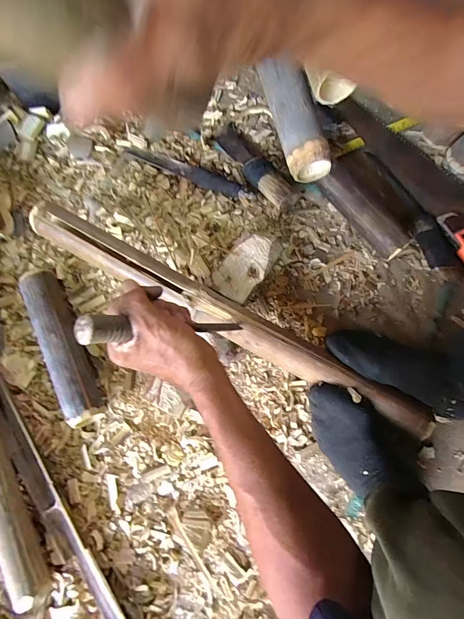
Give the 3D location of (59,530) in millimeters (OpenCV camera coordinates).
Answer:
(-248, 318, 481)

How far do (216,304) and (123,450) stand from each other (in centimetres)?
27.3

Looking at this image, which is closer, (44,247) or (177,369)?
(177,369)

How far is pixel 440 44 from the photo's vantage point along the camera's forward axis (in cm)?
20.7

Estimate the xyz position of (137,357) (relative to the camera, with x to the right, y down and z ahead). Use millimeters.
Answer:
(-90, 46, 321)

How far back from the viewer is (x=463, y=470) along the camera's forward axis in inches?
20.14

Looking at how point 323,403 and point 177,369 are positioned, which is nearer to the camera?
point 177,369

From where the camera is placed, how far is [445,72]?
8.66 inches

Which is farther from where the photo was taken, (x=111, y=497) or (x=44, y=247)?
(x=44, y=247)

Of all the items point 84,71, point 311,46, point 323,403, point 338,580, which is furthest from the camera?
point 323,403

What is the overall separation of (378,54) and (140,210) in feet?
1.63

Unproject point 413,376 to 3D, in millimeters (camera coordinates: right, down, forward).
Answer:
(252, 93, 466)

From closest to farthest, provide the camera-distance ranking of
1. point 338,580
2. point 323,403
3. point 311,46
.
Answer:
point 311,46
point 338,580
point 323,403

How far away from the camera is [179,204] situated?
2.066ft

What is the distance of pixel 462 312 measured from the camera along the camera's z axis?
0.57 meters

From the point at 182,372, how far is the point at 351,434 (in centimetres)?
28.4

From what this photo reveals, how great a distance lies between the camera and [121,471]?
510 mm

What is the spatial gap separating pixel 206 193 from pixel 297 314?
0.28 meters

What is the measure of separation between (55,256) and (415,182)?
0.69 meters

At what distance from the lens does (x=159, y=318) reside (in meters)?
0.31

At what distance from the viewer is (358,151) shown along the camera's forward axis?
0.66 m

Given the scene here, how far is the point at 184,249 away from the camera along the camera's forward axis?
0.61 m

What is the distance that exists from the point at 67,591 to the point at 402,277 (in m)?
0.70
